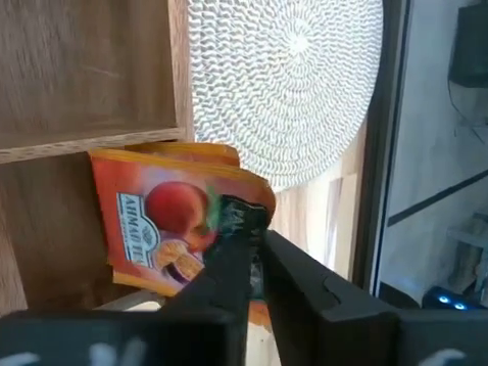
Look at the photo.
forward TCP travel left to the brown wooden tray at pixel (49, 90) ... 0.049 metres
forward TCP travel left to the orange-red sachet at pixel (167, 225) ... 0.014 metres
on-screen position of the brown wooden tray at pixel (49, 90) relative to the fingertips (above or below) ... Above
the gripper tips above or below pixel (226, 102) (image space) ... Below
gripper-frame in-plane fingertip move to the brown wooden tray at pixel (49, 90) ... Left by 0.085 metres, up by 0.044 metres
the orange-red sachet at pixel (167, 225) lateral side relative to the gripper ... Left
